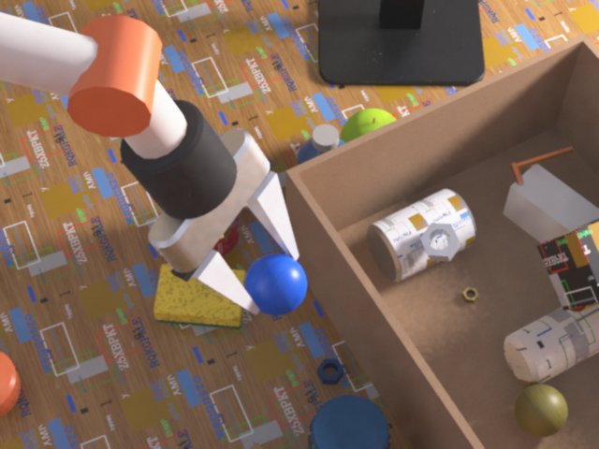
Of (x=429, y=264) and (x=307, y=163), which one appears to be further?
(x=429, y=264)

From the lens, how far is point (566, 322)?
51.64 inches

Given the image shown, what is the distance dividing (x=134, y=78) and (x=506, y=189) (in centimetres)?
75.4

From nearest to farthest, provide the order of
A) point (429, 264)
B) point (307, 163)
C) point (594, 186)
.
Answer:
point (307, 163) < point (429, 264) < point (594, 186)

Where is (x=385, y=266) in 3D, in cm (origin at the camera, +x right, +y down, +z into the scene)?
(10.0, 4.8, 138.9)

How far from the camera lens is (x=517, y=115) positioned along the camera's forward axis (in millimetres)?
1450

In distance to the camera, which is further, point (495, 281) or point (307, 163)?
point (495, 281)

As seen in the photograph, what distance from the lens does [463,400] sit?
1.329 metres

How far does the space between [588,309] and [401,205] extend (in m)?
0.269

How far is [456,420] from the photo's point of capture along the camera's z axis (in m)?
1.138

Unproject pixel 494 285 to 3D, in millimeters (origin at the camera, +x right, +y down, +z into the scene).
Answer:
(230, 72, 1407)

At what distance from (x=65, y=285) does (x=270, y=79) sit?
39.2 centimetres

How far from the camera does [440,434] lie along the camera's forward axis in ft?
3.930

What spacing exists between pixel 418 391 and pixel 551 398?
0.542ft

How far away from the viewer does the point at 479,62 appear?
1.576m

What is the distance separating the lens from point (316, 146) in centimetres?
134.9

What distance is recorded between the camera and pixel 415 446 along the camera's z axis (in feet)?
4.255

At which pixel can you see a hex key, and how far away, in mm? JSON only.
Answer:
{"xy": [535, 162], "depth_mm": 1413}
